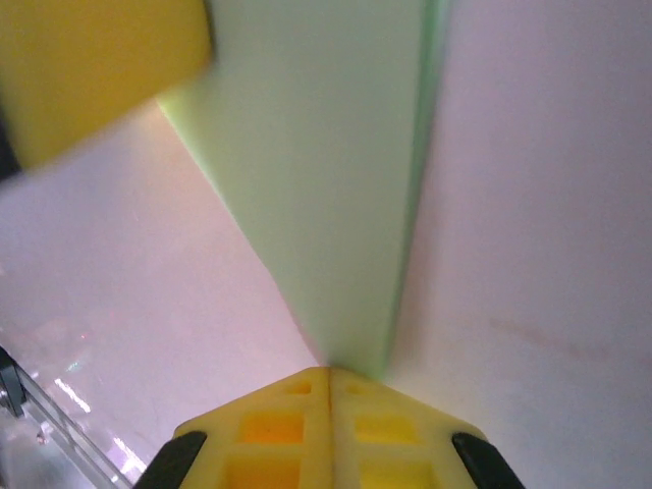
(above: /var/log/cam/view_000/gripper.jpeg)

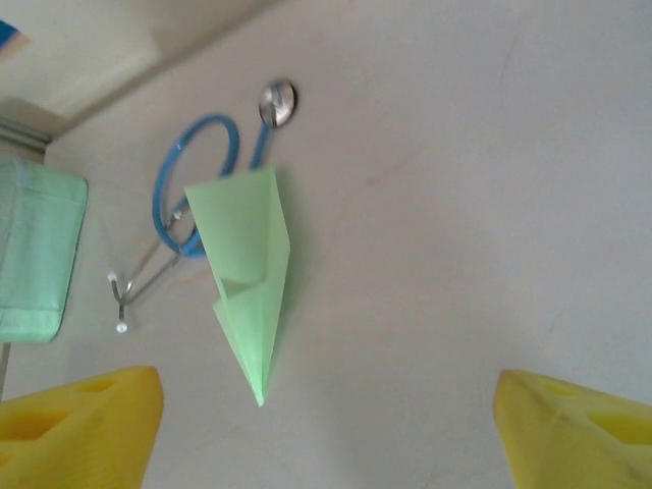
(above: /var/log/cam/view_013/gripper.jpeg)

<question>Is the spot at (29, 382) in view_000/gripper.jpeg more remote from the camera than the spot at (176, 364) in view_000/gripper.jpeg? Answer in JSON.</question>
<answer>{"answer": true}</answer>
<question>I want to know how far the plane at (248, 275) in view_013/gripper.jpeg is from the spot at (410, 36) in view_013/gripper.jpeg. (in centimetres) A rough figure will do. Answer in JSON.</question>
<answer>{"answer_cm": 24}</answer>
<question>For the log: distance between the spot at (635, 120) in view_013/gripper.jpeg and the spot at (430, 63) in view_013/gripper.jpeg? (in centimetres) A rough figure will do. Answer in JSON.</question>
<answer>{"answer_cm": 14}</answer>
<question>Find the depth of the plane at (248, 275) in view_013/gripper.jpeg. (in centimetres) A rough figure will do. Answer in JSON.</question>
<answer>{"answer_cm": 34}</answer>
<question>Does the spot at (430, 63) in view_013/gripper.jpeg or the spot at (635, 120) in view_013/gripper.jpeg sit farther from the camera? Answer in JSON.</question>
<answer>{"answer": "spot at (430, 63) in view_013/gripper.jpeg"}</answer>
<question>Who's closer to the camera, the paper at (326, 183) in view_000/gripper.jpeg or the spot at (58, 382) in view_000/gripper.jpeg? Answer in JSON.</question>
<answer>{"answer": "paper at (326, 183) in view_000/gripper.jpeg"}</answer>
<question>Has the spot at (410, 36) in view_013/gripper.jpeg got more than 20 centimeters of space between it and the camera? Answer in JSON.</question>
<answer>{"answer": true}</answer>
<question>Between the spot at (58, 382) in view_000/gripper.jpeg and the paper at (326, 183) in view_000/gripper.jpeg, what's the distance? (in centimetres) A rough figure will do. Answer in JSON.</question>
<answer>{"answer_cm": 26}</answer>
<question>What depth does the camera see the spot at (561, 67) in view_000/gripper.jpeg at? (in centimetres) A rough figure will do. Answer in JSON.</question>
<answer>{"answer_cm": 5}</answer>
